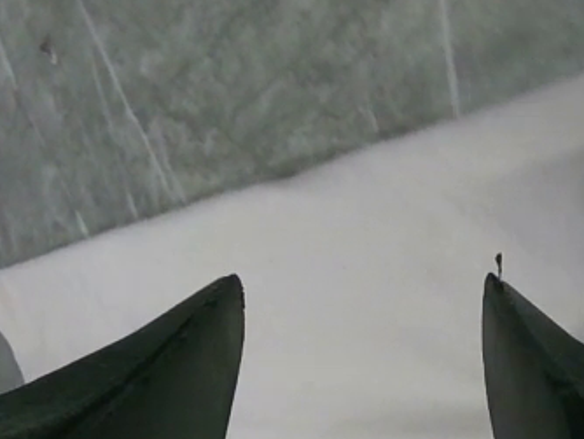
In this image, the depth of the cream t-shirt seen at (336, 371) is roughly 26 cm.
The camera is separated from point (347, 277) by 24 cm.
Of point (424, 254) and point (305, 292), the one in front from the camera's view is point (424, 254).
Point (341, 90) is at a depth of 22 cm.
The z-distance from the camera to point (280, 257) is 26 cm.
As far as I can tell, point (16, 233) is 47 cm from the camera.
The range from the camera to point (418, 392) is 22 cm.
The distance of point (16, 233) from point (341, 90) is about 32 cm.
